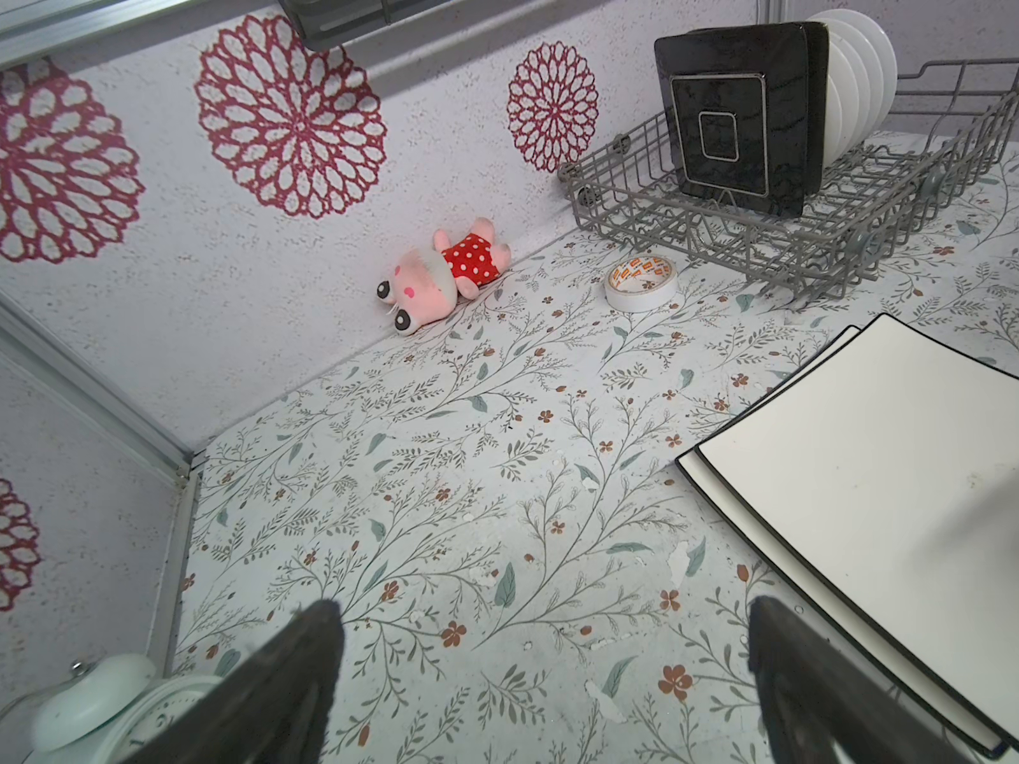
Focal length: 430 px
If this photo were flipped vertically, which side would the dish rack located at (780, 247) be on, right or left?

Right

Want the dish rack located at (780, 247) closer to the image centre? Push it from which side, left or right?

Right

